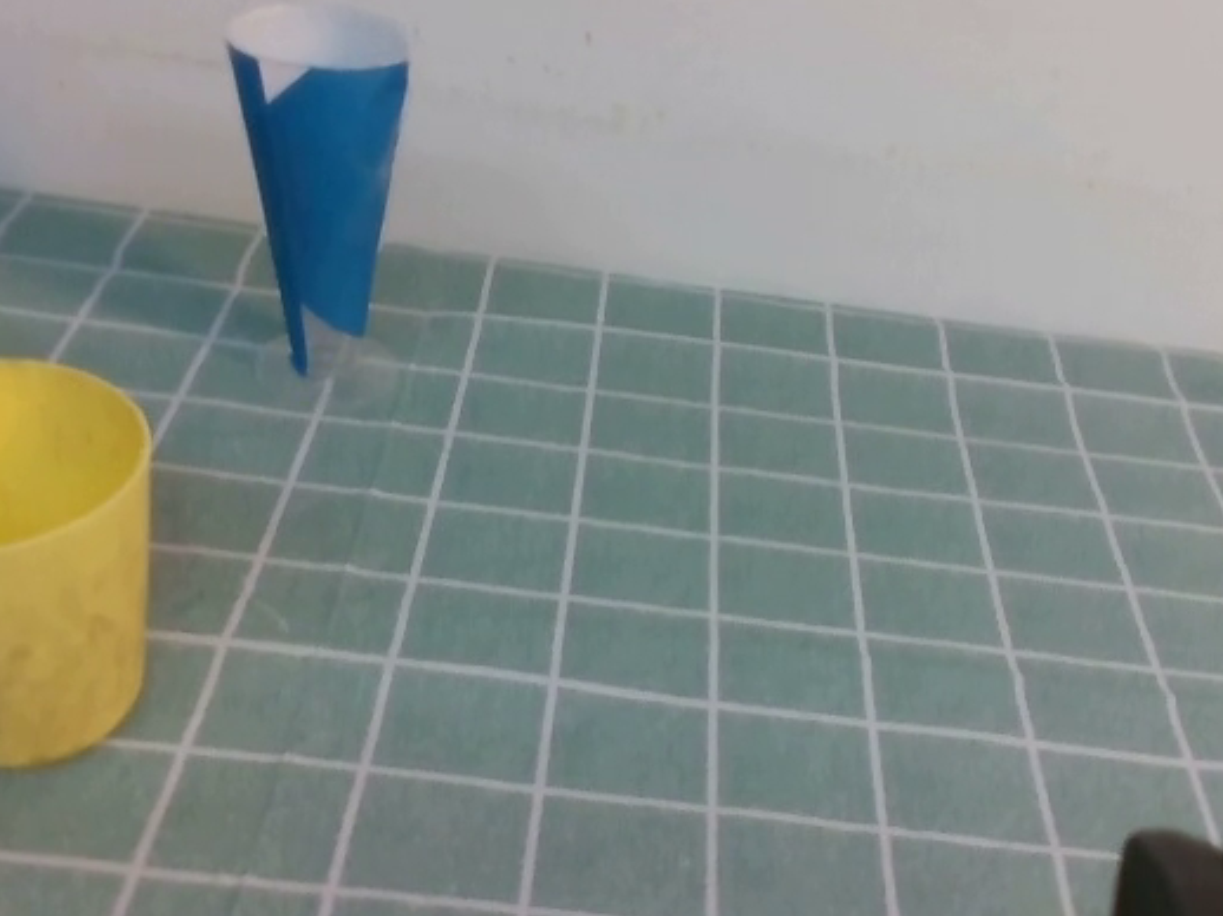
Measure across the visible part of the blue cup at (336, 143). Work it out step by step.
Actual size: about 10.6 cm
Edges: (309, 5), (369, 303)
Apparent size = sqrt((369 - 309)^2 + (303 - 5)^2) = 304 px
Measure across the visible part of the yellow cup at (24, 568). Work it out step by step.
Actual size: about 10.7 cm
Edges: (24, 362), (24, 763)
Apparent size = 763 - 362 = 401 px
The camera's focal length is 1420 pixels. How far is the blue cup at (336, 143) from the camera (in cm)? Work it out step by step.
Distance = focal length * actual size / apparent size = 1420 * 10.6 / 304 = 49.5 cm
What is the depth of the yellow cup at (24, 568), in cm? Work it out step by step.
Distance = focal length * actual size / apparent size = 1420 * 10.7 / 401 = 37.9 cm
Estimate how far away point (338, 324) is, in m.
0.538
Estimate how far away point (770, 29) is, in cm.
58.2
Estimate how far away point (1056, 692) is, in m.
0.475
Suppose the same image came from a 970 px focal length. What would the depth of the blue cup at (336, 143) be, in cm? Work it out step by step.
Distance = focal length * actual size / apparent size = 970 * 10.6 / 304 = 33.8 cm
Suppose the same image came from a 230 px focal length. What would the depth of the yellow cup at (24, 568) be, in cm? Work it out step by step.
Distance = focal length * actual size / apparent size = 230 * 10.7 / 401 = 6.1 cm
